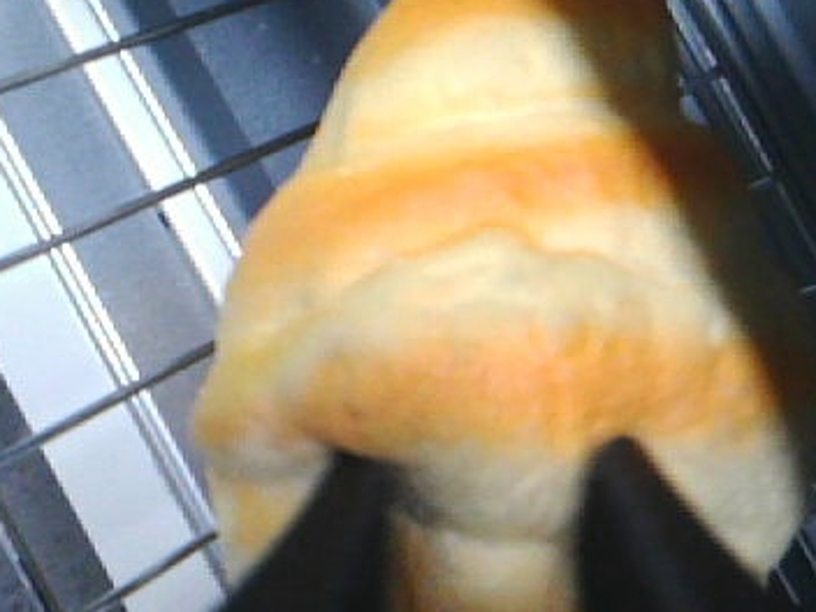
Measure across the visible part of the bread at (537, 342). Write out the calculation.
Real span ≈ 6.2 cm
Edges: (212, 487), (761, 243)
Span in pixels = sqrt((761 - 212)^2 + (487 - 243)^2) = 601 px
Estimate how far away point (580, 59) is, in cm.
11.7
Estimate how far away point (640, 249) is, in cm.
10.9
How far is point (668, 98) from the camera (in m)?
0.12
